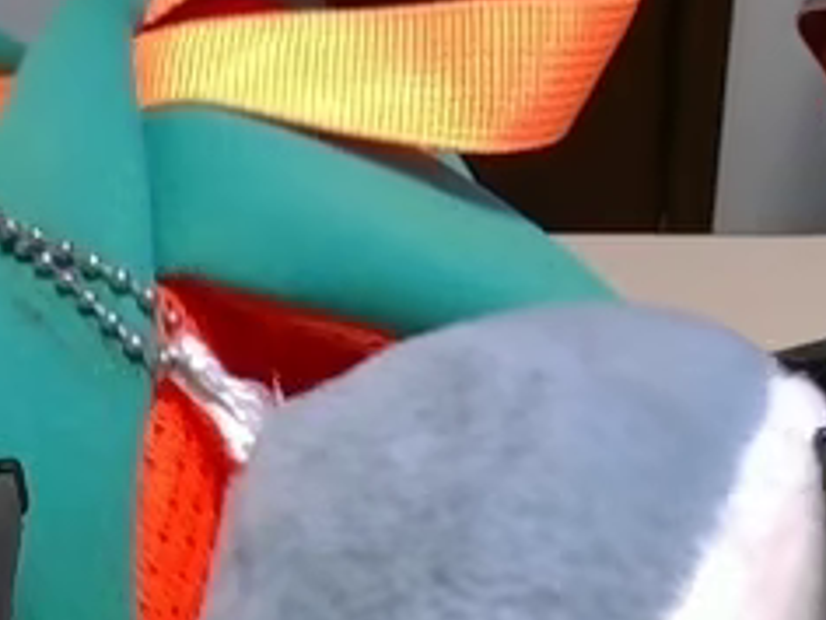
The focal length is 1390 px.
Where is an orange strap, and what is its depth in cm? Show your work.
Location: (484, 68)
Edge pixels: (141, 35), (621, 35)
Size in pixels = 621 - 141 = 480 px
Actual size ~ 6.7 cm
Distance from the camera = focal length * actual size / size in pixels = 1390 * 6.7 / 480 = 19.4 cm
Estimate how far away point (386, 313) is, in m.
0.172
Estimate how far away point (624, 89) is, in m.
2.237
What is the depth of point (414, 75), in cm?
19.0
